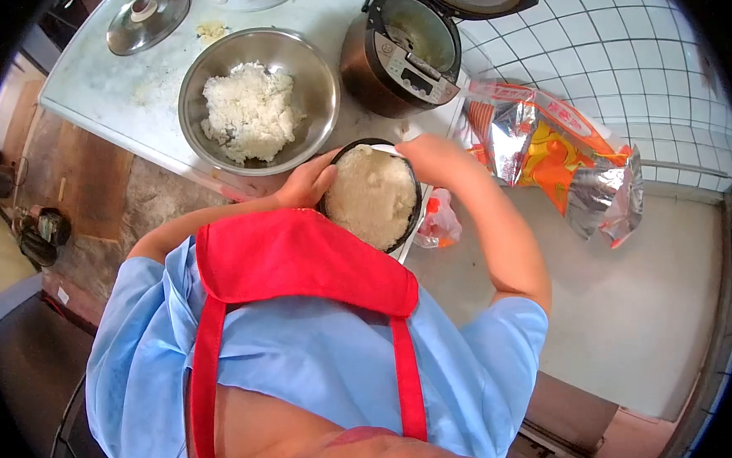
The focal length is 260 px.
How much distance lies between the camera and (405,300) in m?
0.228

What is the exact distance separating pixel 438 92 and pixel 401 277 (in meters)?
0.345

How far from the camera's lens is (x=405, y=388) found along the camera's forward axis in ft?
0.551

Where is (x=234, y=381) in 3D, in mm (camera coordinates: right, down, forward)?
(-86, 99, 129)

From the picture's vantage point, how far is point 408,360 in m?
0.187

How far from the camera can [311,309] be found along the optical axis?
0.190 metres

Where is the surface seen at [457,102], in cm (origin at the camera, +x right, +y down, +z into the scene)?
(27.6, -38.4, 67.0)

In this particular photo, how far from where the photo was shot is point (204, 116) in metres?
0.354

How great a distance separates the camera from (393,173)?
17.79 inches

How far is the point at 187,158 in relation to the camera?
1.273 ft

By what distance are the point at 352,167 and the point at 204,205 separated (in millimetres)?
1012

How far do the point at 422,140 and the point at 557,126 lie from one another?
0.440m

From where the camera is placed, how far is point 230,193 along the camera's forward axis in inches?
16.89

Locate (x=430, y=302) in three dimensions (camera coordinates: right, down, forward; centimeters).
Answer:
(6.5, 7.4, 24.5)

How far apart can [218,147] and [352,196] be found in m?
0.261

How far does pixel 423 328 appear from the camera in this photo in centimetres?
21.7

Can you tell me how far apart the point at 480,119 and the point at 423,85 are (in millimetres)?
360
